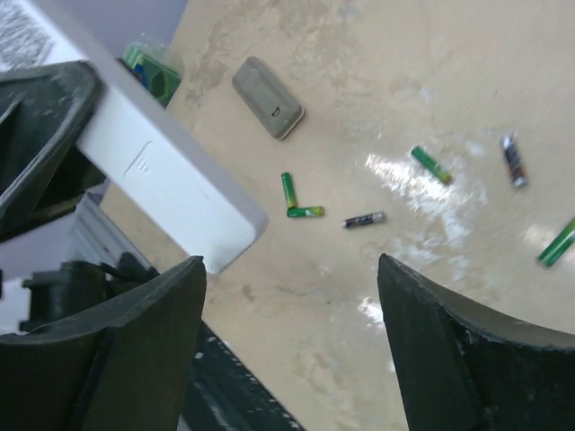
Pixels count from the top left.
Query: If you want to line up with the green battery at [418, 153], is it a left or a right move?
Result: Right.
Query: How far ahead along the tool axis is the green battery at [418, 153] from the TCP?
Result: 17.3 cm.
